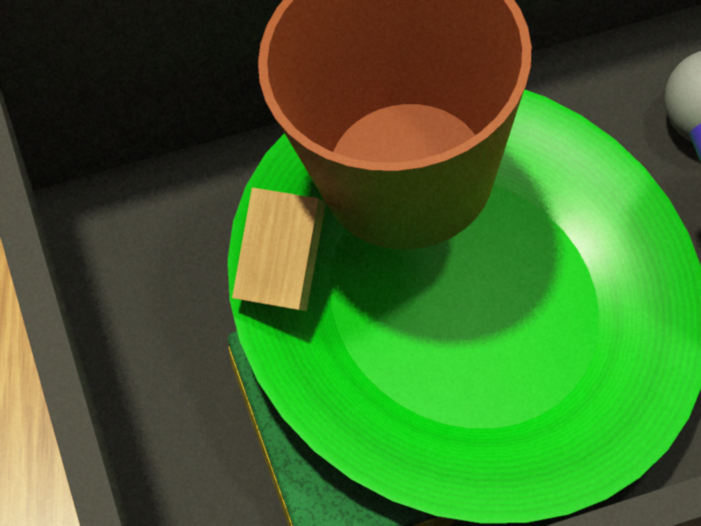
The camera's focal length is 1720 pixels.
Is the block at (279, 249) less than 27 centimeters away from where the picture was taken?
Answer:
no
What's the depth of the plate at (493, 334) in this frame, in centimeters? Reply in plain English.
Answer:
From the viewpoint of this photo, the plate at (493, 334) is 65.5 centimeters away.
Need depth of the cup at (398, 107) from the camera. Answer in centimeters. Reply in plain English.
Answer:
By my estimate, the cup at (398, 107) is 64.8 centimeters from the camera.
When you look at this photo, can you tell me which of the two, the surface at (577, 81) or the surface at (18, 65), is positioned farther away from the camera that took it? Reply in plain English.
Answer:
From the camera's viewpoint, the farther of the surface at (577, 81) and the surface at (18, 65) is the surface at (577, 81).
Give the depth of the surface at (627, 335) relative to the camera. Answer in centimeters. Reply in plain English.
Answer:
The surface at (627, 335) is at a depth of 66.2 centimeters.
Give me the range from the camera to the surface at (462, 240). Answer in centimeters. Reply in plain English.
Answer:
By my estimate, the surface at (462, 240) is 67.1 centimeters from the camera.
